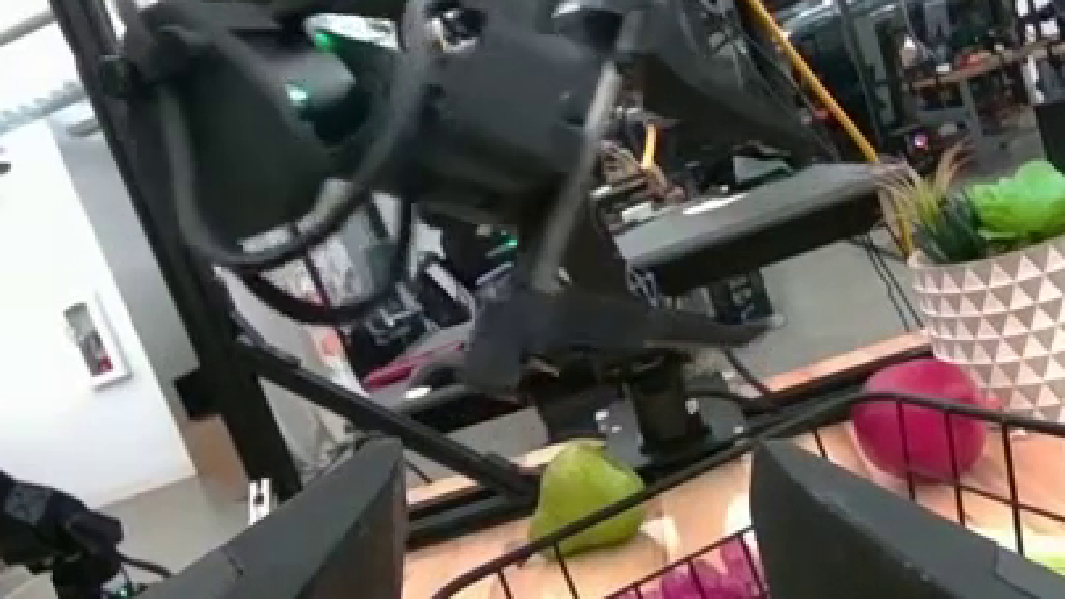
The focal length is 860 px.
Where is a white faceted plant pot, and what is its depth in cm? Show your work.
Position in the image: (1029, 310)
Edges: (1016, 250), (1050, 421)
Size in pixels = √((1050 − 1016)² + (421 − 250)²) = 174 px
Physical size ≈ 12.0 cm
Depth = focal length × physical size / size in pixels = 860 × 12.0 / 174 = 59.3 cm
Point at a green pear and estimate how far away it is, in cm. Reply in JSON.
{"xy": [589, 481], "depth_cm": 64.3}
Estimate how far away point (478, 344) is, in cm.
32.1
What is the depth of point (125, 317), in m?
4.629
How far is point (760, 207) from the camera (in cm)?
115.3
